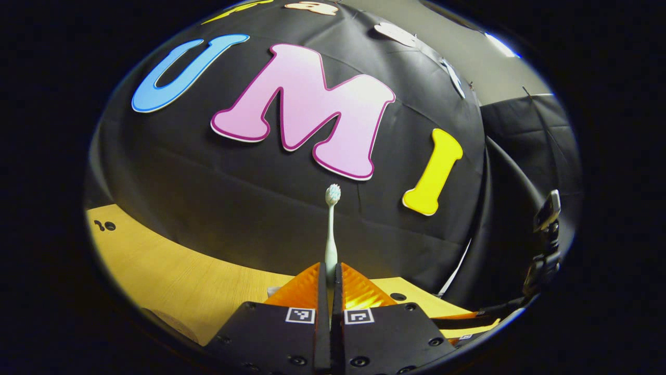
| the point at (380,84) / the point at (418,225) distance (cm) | 49.7 |
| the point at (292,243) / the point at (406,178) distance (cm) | 35.9 |
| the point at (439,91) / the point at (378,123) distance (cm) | 37.4 |
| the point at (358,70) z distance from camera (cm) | 31.8 |
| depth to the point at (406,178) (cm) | 43.8 |
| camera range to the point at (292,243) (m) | 0.367 |
